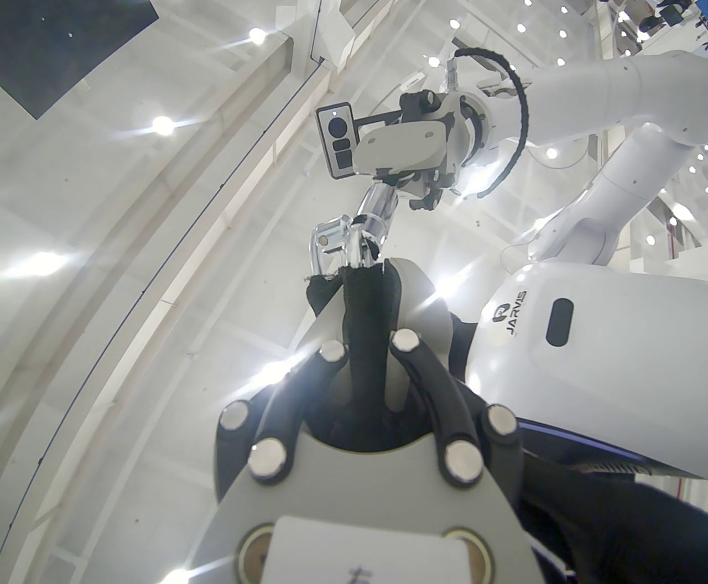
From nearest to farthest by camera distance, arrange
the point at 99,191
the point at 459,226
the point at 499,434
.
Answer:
1. the point at 499,434
2. the point at 99,191
3. the point at 459,226

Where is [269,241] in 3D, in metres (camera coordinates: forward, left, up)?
(3.465, 1.213, 0.484)

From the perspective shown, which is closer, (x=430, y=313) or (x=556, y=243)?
(x=430, y=313)

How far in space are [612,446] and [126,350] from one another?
385.2cm

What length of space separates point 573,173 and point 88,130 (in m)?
7.35

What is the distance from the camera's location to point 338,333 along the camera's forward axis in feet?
0.34

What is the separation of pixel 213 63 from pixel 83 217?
2.56 metres

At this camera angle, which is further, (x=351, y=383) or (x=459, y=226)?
(x=459, y=226)

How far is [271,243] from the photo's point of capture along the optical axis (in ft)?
11.37

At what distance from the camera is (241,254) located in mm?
3402

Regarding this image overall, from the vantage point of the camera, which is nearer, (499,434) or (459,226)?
(499,434)

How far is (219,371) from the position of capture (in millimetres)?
3176

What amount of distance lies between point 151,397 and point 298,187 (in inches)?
130.14

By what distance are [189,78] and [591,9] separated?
8.32 m

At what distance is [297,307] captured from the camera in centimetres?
339.2

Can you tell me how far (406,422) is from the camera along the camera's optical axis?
0.296 feet

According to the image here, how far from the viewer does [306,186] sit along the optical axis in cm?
365.8

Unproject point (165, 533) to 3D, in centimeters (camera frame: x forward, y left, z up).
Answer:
(286.8, 248.6, -324.1)

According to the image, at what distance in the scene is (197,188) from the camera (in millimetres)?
3284

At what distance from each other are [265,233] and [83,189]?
2.11m

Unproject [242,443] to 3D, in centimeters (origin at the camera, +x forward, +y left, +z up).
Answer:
(6.7, 3.2, -4.4)

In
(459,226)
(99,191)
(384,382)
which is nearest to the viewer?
(384,382)

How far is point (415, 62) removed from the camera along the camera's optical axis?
441.4 centimetres
